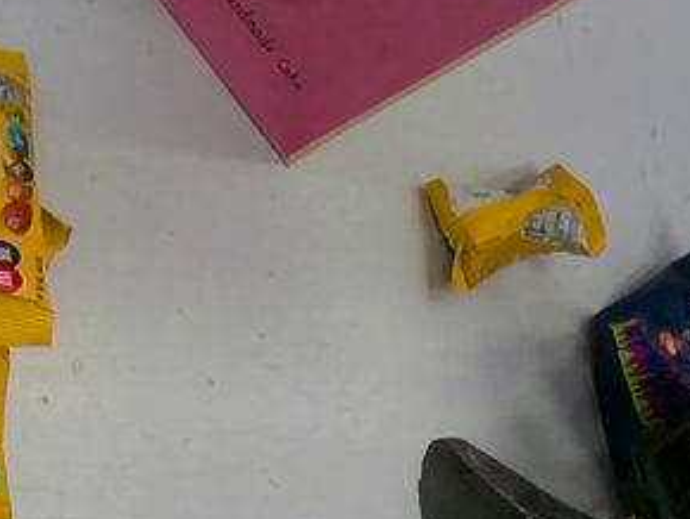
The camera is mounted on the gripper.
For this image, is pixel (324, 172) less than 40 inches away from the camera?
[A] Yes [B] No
A
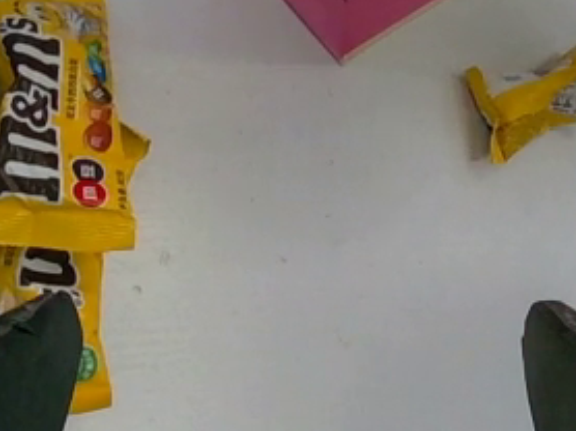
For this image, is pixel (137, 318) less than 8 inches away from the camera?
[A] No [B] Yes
A
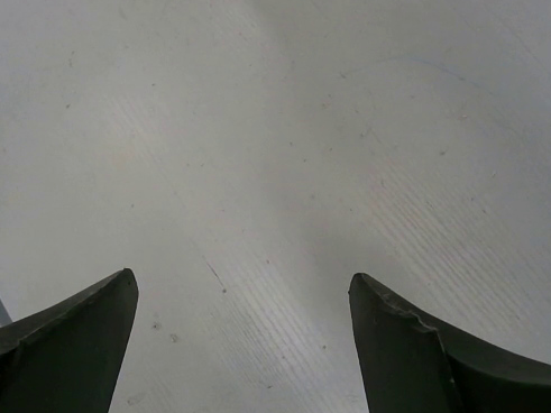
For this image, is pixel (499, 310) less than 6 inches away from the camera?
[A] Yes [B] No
B
